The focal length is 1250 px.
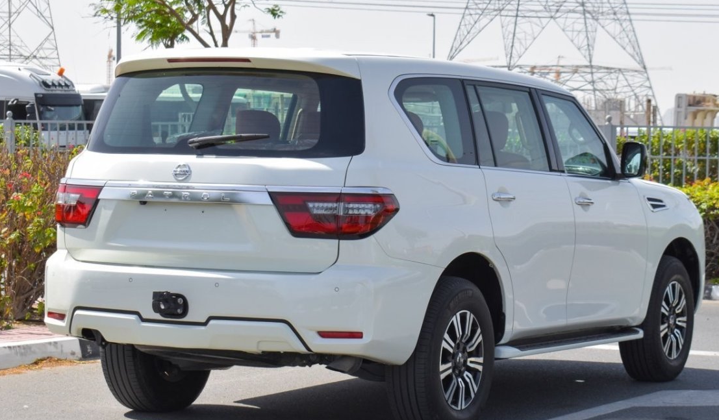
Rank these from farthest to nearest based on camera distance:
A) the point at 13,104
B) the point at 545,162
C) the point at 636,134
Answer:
1. the point at 13,104
2. the point at 636,134
3. the point at 545,162

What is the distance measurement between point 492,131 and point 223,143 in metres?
1.57

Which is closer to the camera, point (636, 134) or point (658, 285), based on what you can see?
point (658, 285)

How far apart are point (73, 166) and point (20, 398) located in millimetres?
1761

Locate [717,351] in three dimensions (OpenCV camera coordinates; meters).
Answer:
(2.73, 1.08, 9.44)

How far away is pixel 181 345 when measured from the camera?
5.63 meters

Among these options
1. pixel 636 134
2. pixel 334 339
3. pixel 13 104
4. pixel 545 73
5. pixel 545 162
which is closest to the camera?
pixel 334 339

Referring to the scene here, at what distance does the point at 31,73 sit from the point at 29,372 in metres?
22.2

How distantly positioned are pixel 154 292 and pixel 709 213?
916 centimetres

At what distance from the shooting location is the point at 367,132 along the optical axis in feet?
18.7

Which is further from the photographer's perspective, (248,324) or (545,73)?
(545,73)

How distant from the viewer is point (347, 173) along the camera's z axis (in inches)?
218

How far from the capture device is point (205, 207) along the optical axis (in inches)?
224

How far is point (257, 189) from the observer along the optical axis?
5.55 m

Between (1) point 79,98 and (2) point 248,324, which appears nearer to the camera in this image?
(2) point 248,324

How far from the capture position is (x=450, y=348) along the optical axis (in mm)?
5972

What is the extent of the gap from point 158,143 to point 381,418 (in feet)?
6.41

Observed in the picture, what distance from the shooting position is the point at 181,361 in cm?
625

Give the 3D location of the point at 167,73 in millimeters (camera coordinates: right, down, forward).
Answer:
(-939, -666, 6107)

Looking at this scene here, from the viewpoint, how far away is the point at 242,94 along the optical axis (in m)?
5.87

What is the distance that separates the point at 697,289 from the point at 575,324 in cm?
182

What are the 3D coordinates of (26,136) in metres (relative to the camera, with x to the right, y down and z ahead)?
(-3.83, -0.84, 14.39)

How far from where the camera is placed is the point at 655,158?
51.8 ft
